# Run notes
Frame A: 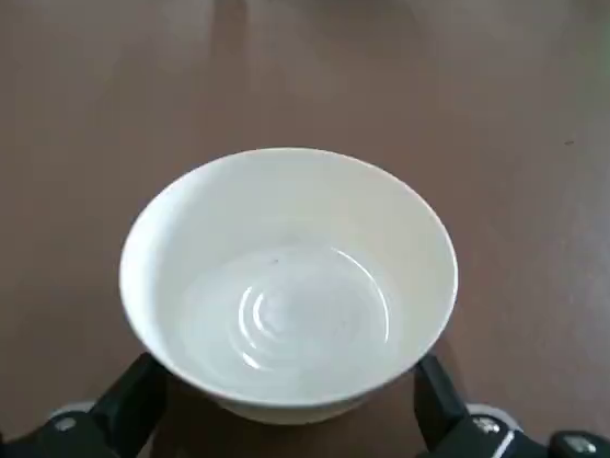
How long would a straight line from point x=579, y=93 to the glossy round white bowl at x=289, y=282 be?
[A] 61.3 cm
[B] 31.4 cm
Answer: [B]
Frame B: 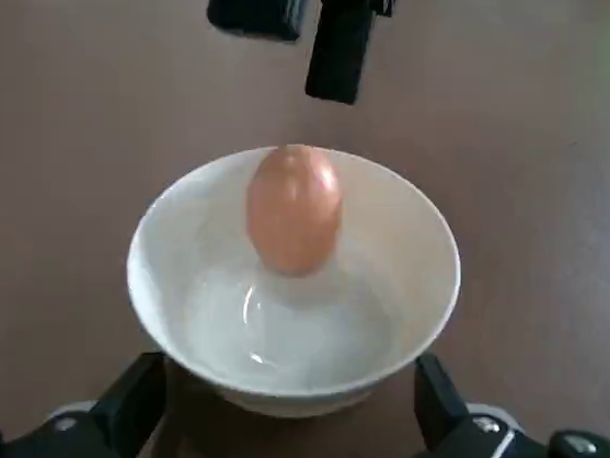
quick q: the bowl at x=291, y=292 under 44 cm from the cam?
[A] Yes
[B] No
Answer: [A]
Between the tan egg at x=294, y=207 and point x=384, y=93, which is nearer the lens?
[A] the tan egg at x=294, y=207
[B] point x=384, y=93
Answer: [A]
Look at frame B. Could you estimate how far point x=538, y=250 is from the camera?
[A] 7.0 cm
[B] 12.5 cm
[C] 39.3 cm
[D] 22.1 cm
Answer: [D]
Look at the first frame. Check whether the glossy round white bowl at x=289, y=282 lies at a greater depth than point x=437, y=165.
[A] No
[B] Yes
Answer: [A]
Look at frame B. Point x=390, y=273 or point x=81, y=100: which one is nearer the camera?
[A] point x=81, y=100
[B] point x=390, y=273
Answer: [B]
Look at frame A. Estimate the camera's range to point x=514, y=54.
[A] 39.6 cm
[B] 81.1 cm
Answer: [A]
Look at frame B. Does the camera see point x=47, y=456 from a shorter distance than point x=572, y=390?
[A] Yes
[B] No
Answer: [A]
